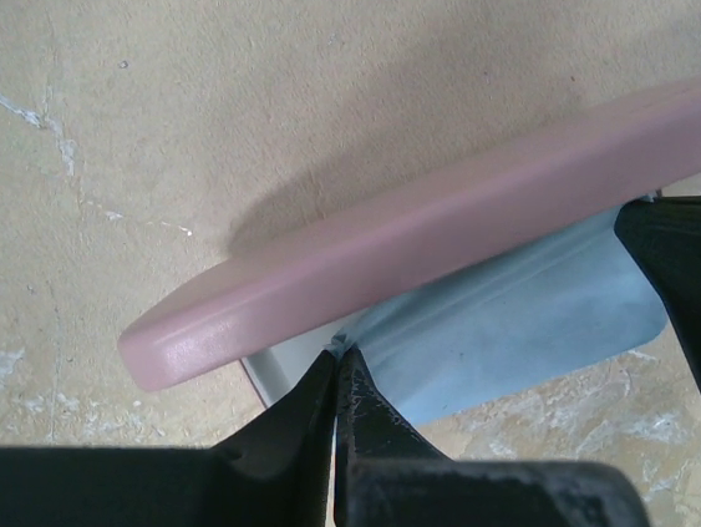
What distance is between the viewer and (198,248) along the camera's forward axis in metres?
0.186

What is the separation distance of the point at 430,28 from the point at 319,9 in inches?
1.49

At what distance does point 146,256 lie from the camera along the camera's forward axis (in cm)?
18.6

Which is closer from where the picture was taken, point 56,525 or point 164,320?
point 56,525

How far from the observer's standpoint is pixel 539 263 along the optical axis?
0.550 ft

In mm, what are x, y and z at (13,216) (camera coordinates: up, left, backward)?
(17, 125, -183)

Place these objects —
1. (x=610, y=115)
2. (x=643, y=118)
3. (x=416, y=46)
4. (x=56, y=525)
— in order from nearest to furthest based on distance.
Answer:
(x=56, y=525) → (x=643, y=118) → (x=610, y=115) → (x=416, y=46)

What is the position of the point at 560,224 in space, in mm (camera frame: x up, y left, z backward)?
(8, -43, -97)

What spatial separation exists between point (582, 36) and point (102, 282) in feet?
0.645

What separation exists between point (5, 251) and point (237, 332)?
0.137 m

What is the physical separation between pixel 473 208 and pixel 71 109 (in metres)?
0.151

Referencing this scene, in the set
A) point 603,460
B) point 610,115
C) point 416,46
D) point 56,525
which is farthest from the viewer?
point 603,460

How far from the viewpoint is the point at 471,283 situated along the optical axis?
0.165m

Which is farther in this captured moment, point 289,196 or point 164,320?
point 289,196

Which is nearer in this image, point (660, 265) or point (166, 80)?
point (660, 265)

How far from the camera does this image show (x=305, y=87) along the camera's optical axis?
17.0 centimetres

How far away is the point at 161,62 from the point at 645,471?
0.851ft

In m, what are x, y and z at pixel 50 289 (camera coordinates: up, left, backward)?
(-0.010, 0.116, -0.190)

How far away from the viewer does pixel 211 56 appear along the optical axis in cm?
16.9

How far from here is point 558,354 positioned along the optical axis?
0.607 ft

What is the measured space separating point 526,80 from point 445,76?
0.094 feet

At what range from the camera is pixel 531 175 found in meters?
0.096

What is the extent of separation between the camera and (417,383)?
6.99 inches
